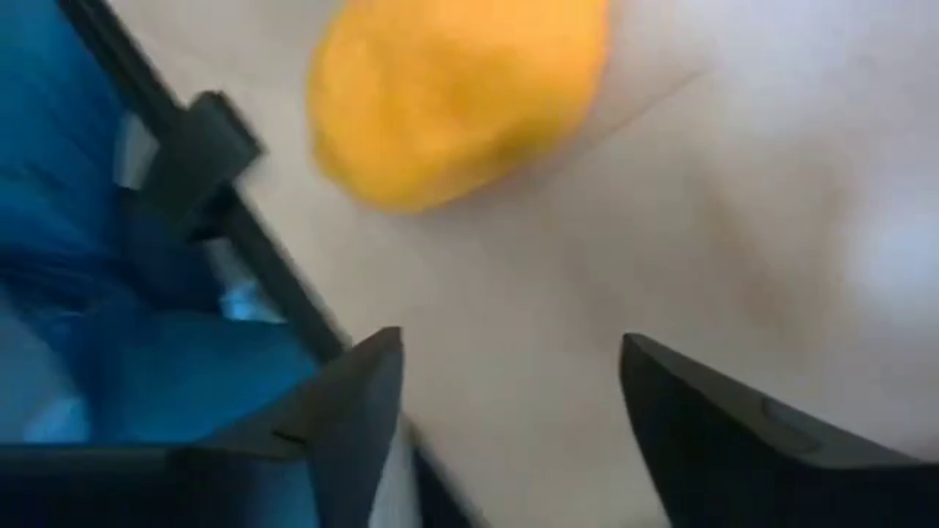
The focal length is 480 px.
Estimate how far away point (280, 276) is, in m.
0.171
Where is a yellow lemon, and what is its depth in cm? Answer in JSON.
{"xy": [455, 81], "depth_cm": 8.7}
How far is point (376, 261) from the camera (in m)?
0.156
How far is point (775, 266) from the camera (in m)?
0.119
